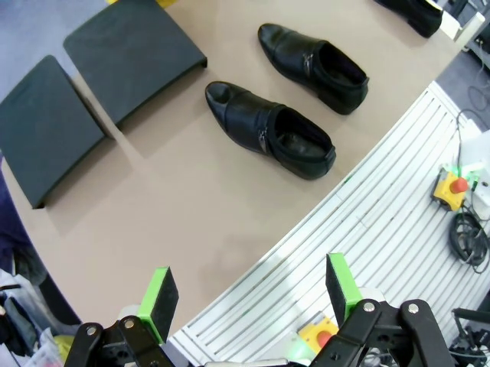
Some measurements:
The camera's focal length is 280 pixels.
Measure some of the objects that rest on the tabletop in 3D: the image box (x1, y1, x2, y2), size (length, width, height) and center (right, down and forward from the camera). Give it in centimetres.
1. black leather shoe: [258, 24, 368, 115], [26.1, 9.1, 9.8], [12.3, -24.4, 50.0] cm
2. black leather shoe: [205, 82, 336, 180], [26.3, 8.7, 8.9], [3.0, -9.9, 47.6] cm

